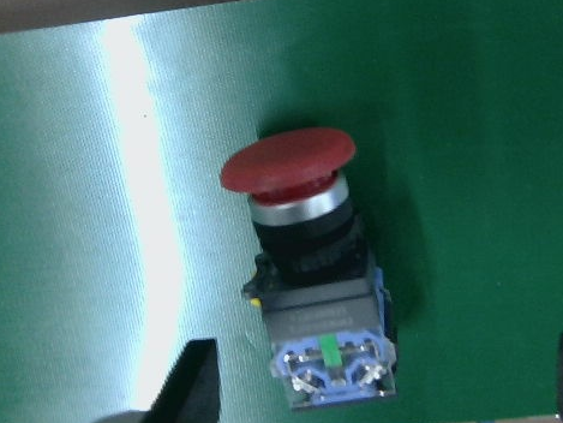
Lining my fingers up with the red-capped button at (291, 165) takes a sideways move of 25 mm to the left.
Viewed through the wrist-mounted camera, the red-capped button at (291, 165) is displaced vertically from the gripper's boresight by 54 mm up.
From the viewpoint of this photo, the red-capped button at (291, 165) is 147 mm away.
